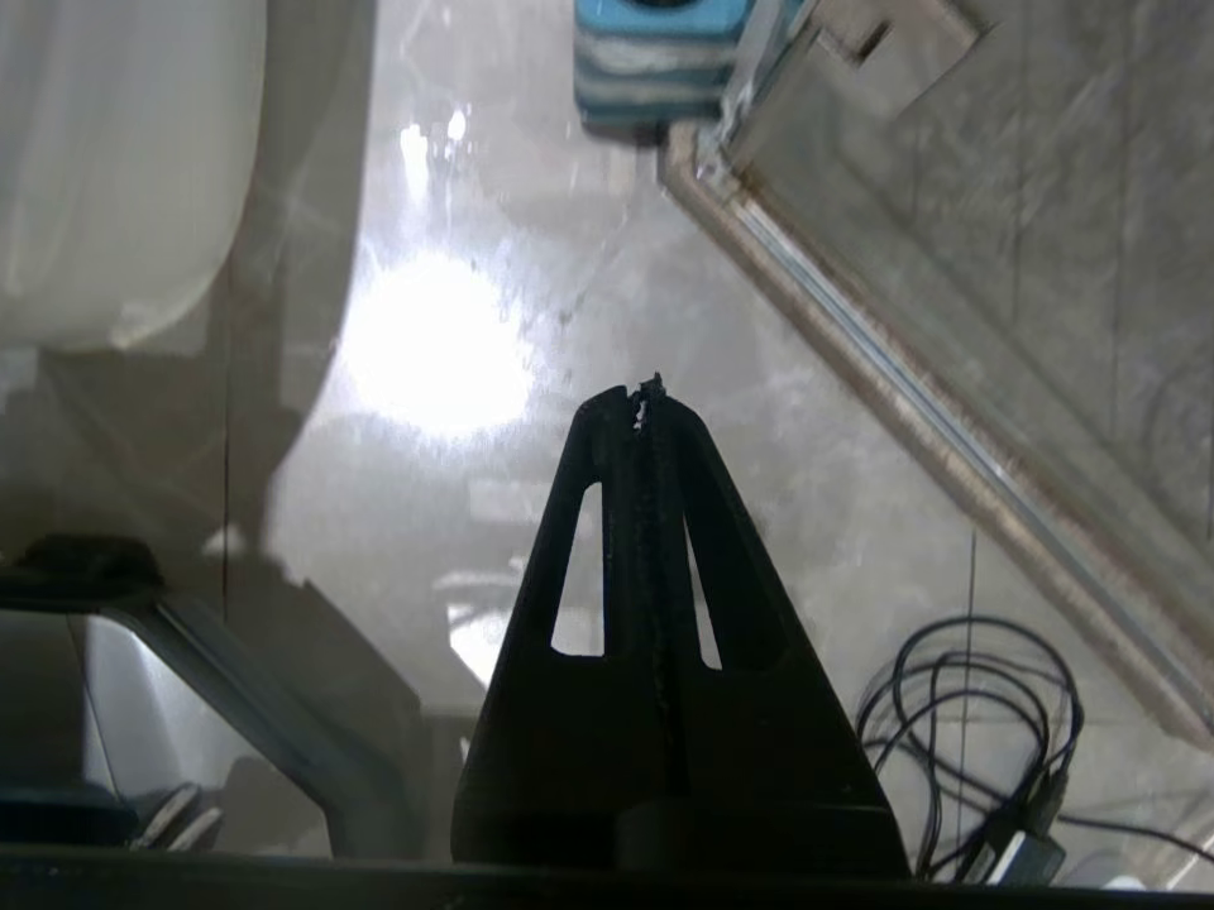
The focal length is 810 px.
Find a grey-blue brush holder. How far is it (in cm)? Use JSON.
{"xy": [654, 68], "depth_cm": 49.3}
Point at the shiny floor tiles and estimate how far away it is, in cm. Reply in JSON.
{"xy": [452, 355], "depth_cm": 61.7}
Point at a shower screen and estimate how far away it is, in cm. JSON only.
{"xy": [931, 416], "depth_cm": 57.9}
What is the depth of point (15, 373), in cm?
63.6
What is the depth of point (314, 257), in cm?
60.9
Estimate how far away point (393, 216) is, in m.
0.611
